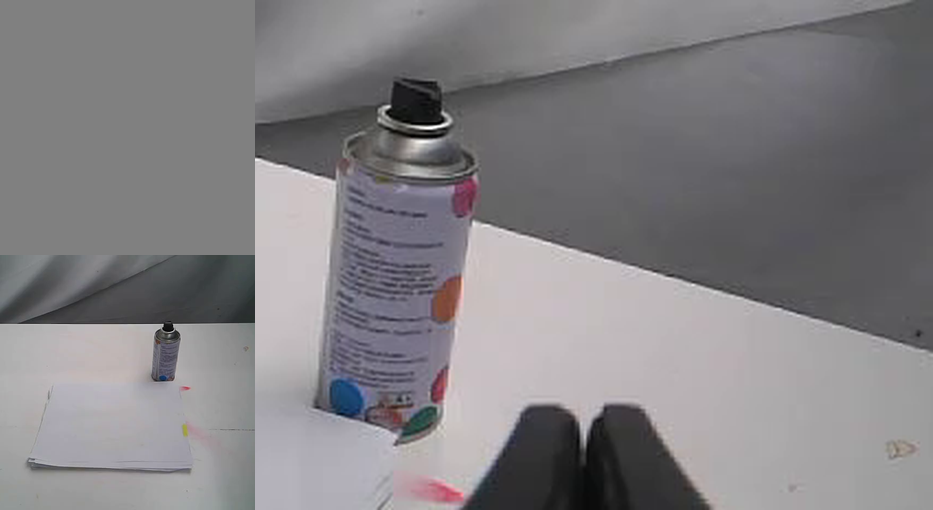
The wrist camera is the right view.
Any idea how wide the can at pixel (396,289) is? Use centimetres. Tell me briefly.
Looks like 5.7 centimeters.
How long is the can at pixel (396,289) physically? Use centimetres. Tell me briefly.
Best guess, 15.6 centimeters.
